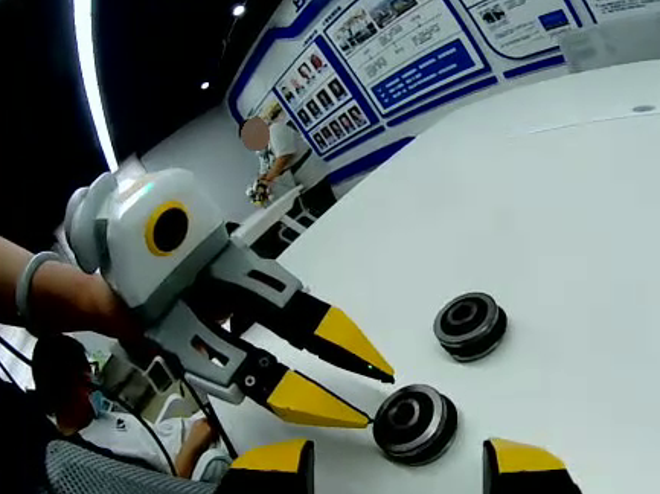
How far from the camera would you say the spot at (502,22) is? Close to 60.8in.
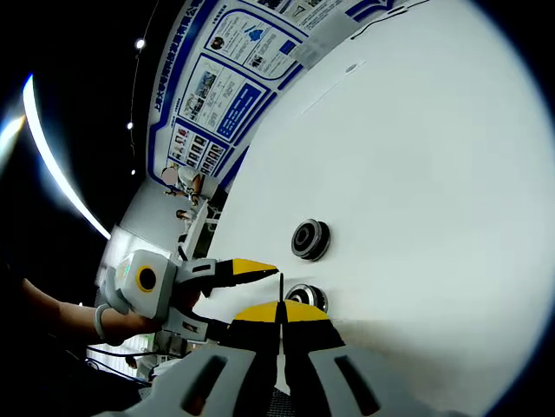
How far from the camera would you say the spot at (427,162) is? Close to 4.5in.
